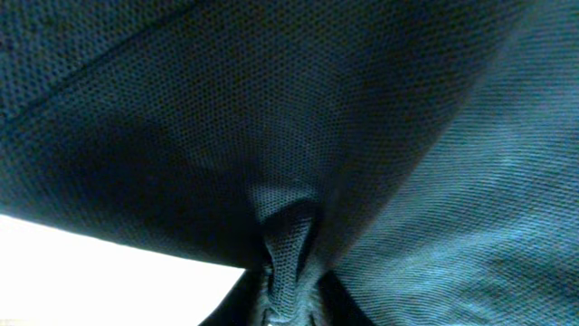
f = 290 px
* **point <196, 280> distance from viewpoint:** 10 centimetres.
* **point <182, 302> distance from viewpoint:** 11 centimetres.
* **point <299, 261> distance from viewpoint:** 8 centimetres.
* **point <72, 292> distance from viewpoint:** 11 centimetres.
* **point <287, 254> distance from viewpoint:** 8 centimetres.
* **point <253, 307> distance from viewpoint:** 6 centimetres.
